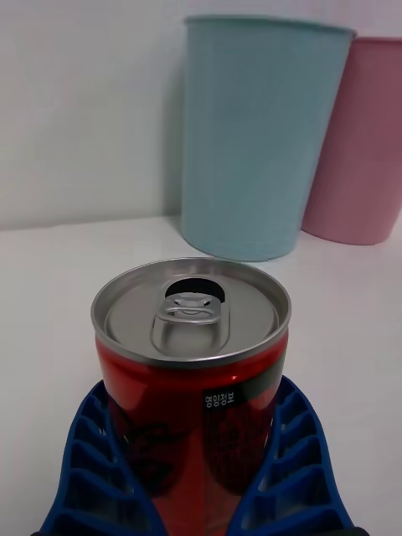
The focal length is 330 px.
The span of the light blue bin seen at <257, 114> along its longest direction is 0.221 metres.
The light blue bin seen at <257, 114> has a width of 0.137 metres.
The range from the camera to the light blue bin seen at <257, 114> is 0.290 metres.
